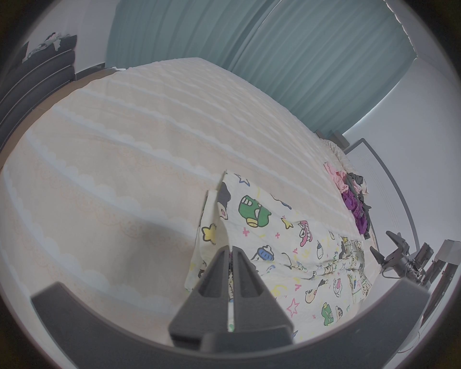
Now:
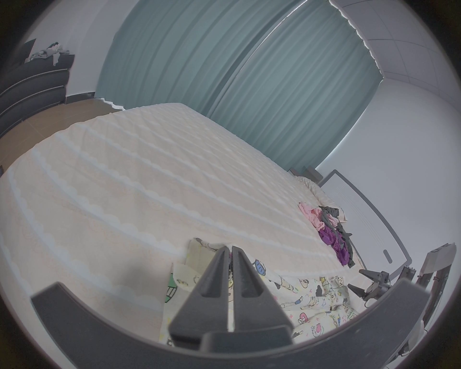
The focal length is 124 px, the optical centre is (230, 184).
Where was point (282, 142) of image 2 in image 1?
[309, 101]
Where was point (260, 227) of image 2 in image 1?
[290, 171]
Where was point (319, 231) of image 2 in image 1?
[342, 194]
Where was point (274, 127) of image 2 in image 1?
[301, 84]
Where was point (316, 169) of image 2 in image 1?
[343, 134]
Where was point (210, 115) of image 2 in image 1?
[231, 69]
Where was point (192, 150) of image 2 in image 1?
[219, 96]
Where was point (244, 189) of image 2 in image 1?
[272, 136]
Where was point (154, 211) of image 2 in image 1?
[187, 140]
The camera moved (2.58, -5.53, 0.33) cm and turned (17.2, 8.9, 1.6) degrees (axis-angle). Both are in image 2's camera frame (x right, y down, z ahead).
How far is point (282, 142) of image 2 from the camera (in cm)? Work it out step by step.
In image 1: (309, 101)
Lens distortion: too large to triangulate
Depth ≈ 151.7 cm
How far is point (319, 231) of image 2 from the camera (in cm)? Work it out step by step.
In image 1: (342, 194)
Lens distortion: too large to triangulate
Depth ≈ 54.2 cm
